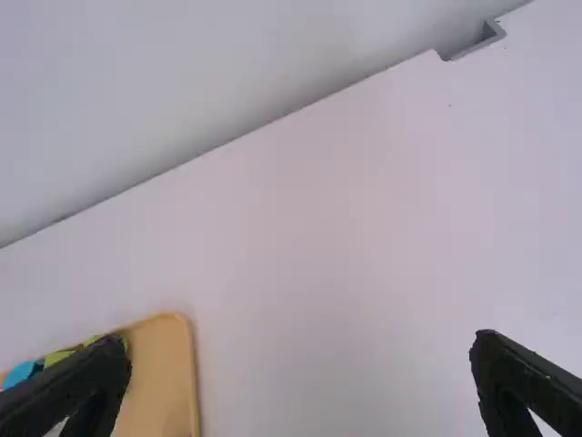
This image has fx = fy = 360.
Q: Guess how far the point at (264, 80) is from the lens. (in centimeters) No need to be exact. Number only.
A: 41
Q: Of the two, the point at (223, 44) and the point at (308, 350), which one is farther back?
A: point at (223, 44)
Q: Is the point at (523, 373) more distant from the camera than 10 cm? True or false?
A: False
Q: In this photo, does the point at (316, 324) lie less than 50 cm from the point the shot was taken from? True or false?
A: True
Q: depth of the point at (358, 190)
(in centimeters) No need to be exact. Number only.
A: 34
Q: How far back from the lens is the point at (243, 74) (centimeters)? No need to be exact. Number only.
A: 39
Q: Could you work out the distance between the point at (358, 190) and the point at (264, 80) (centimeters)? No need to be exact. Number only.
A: 18
